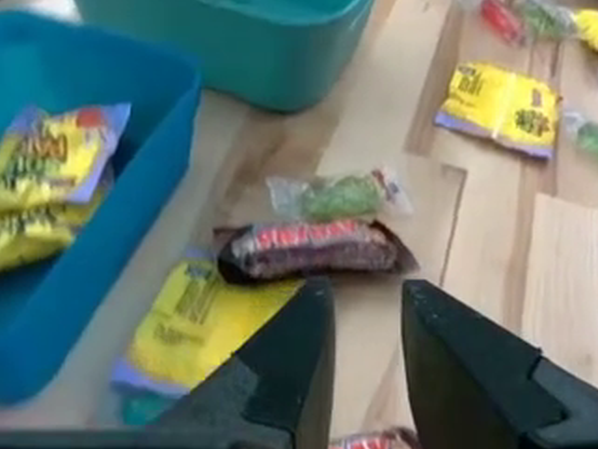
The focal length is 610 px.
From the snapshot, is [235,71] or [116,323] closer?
[116,323]

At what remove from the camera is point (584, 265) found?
0.336 meters

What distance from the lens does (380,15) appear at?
0.476 meters

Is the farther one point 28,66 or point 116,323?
point 28,66

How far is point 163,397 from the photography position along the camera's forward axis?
0.256m

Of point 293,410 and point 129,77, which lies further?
point 129,77

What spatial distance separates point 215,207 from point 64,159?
8.3cm

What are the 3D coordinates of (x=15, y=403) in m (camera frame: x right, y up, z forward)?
(-0.117, -0.074, 0.255)

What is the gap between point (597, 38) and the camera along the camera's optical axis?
461 mm

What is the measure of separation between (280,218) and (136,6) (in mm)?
154

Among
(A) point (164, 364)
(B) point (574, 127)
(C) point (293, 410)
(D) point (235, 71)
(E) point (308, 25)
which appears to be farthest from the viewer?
(B) point (574, 127)

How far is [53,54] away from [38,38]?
12mm

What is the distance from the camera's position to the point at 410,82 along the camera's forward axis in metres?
0.425

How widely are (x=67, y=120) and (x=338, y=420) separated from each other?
0.211m

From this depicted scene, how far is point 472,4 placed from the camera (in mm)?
503

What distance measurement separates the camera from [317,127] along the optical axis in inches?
15.25

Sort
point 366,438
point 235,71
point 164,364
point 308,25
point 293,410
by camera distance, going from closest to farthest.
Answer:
point 293,410 → point 366,438 → point 164,364 → point 308,25 → point 235,71

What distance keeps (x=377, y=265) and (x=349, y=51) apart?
0.167 metres

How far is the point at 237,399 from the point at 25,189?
0.273m

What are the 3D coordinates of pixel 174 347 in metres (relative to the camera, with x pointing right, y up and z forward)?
(-0.055, -0.054, 0.271)

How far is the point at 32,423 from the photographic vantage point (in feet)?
0.842

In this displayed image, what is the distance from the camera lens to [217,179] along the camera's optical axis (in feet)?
1.154

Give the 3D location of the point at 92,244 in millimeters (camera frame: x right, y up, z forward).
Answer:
(-86, -8, 252)
